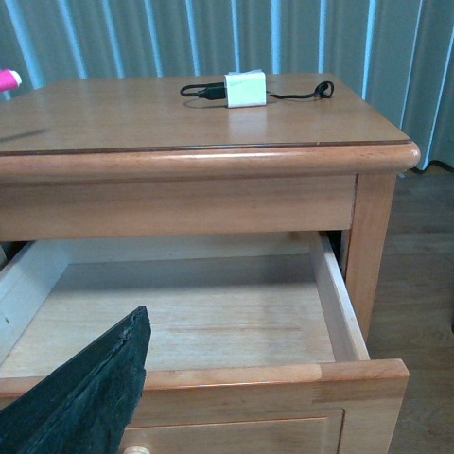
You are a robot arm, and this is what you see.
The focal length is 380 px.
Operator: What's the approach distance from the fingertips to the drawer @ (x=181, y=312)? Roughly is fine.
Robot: 25 centimetres.
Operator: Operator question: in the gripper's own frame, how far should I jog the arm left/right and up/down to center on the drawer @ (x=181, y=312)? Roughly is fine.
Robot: Left: 11 centimetres, then down: 23 centimetres.
